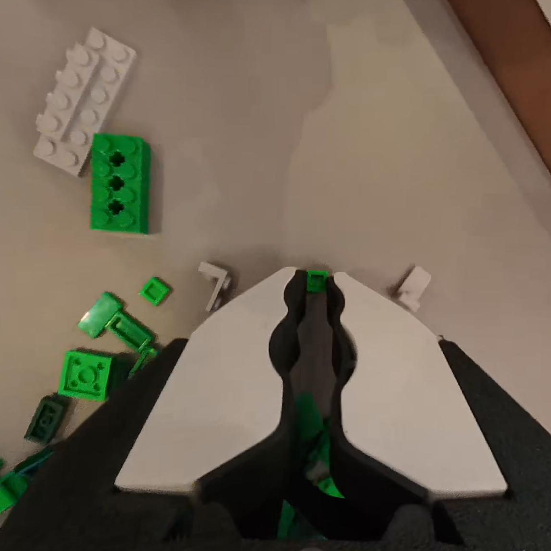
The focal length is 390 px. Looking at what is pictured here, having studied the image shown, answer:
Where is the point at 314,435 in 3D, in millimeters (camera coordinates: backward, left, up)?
(-145, -16, -63)

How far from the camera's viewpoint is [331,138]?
0.489ft

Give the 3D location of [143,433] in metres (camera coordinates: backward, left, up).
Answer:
(-0.072, 0.024, -0.029)

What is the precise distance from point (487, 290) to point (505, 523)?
112 millimetres

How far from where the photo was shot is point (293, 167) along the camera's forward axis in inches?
5.88

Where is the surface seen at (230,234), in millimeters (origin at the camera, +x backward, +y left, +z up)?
(-150, 16, 14)

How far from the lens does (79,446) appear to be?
71mm

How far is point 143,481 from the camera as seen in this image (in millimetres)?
64

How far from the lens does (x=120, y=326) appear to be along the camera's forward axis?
0.488 ft

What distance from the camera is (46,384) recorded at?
151 mm

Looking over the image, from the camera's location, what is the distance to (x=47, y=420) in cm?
14.7

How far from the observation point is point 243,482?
0.065 meters

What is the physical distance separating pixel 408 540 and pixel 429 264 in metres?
0.113

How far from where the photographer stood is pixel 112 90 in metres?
0.147

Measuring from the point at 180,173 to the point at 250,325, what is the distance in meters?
0.076
